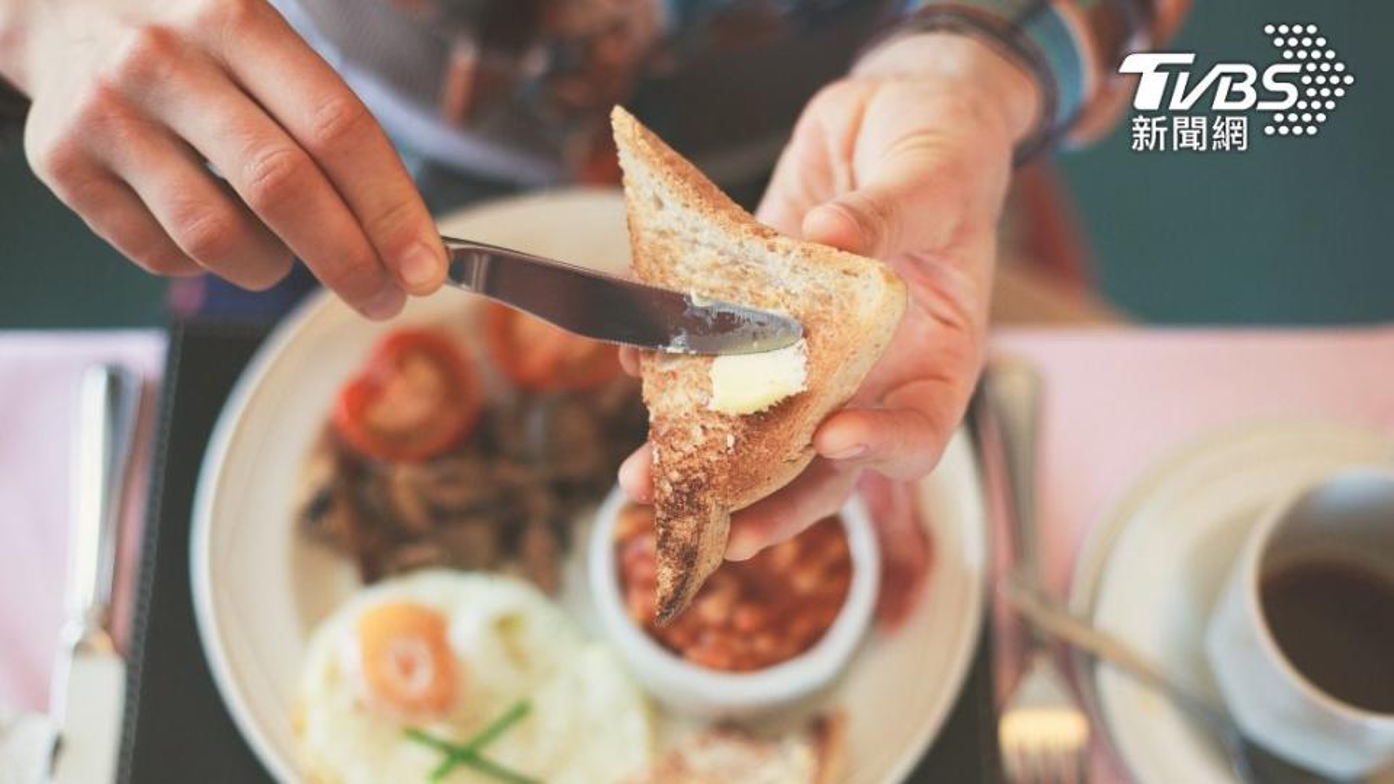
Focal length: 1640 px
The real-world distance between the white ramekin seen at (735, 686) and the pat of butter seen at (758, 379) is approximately 14.3 centimetres.
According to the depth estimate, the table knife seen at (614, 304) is 44.1 centimetres from the camera.
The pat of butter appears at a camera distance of 43.7 centimetres.
